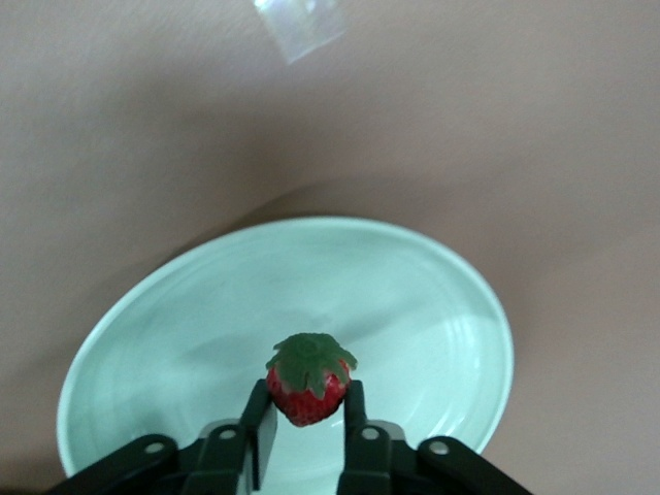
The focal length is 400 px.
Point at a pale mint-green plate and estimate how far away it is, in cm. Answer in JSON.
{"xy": [170, 363], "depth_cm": 17.5}
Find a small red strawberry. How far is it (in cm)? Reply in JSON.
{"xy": [307, 378], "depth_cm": 14.8}
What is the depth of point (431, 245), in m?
0.153
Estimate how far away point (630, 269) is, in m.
0.217
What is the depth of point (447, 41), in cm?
15.0
